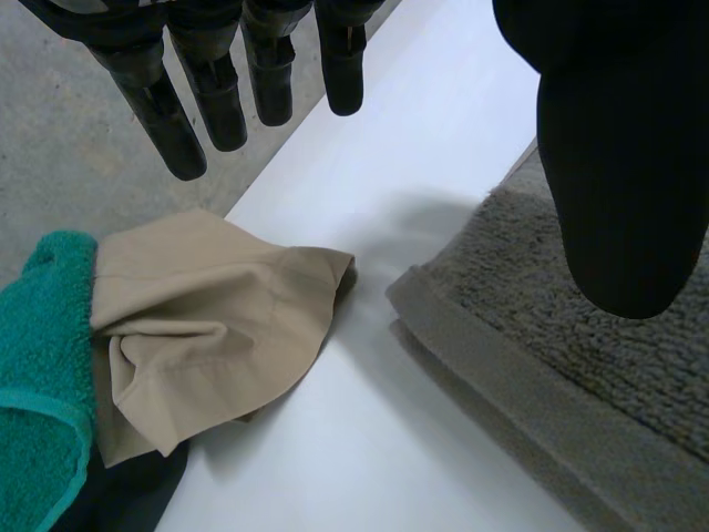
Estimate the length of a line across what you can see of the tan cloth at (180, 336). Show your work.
Real size ≈ 12.3 cm
Edges: (96, 342), (328, 327)
Size in the image = sqrt((328 - 96)^2 + (342 - 327)^2) = 232 px
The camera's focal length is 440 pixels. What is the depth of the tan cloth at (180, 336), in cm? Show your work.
Depth = focal length * real size / size in the image = 440 * 12.3 / 232 = 23.3 cm
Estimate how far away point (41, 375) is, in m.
0.197
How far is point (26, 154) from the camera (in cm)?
46.6
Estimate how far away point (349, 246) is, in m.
0.257
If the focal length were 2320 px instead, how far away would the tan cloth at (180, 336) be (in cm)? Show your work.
Depth = focal length * real size / size in the image = 2320 * 12.3 / 232 = 123.0 cm
